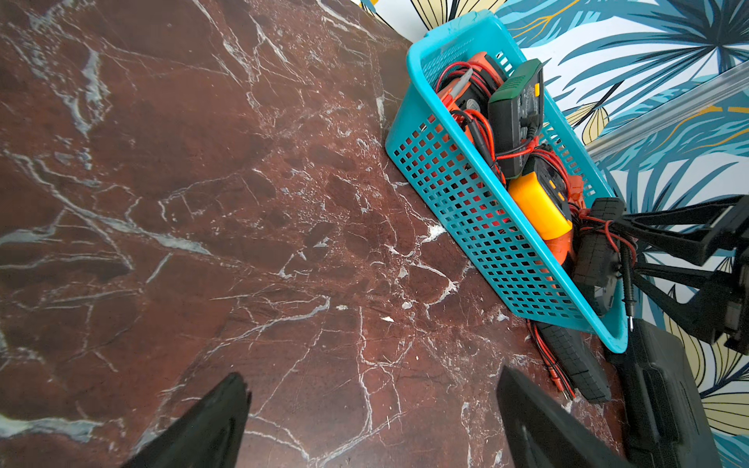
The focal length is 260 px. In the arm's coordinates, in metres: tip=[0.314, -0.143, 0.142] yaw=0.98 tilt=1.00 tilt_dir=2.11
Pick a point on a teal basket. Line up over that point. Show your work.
Teal basket: pixel (433, 153)
Where the gripper would land: (278, 366)
Offset right in the picture ≈ 0.109 m
Offset up in the picture ≈ 0.180 m
Picture right, in the arm's axes = (cos(yaw), sin(yaw)) = (cos(0.98), sin(0.98)) = (0.557, 0.830)
Picture up, in the arm's axes = (-sin(yaw), cos(yaw)) = (-0.830, 0.557)
Move = offset right × picture right + offset up × picture up = 0.109 × (0.557, 0.830) + 0.180 × (-0.830, 0.557) = (-0.089, 0.191) m
New position = tip + move = (0.314, -0.143) + (-0.089, 0.191) = (0.225, 0.048) m
Distance to move = √((-0.089)² + 0.191²) = 0.211 m
Already lined up (within 0.02 m)? 0.211 ≥ 0.02, so no
